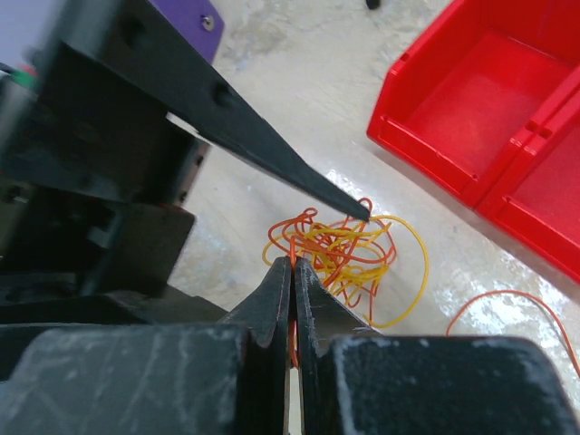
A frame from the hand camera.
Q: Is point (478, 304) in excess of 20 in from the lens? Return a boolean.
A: false
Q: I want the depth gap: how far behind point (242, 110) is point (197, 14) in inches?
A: 12.3
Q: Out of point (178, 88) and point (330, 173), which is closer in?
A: point (178, 88)
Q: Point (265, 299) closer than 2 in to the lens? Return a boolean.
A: false
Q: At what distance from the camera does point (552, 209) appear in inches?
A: 11.6
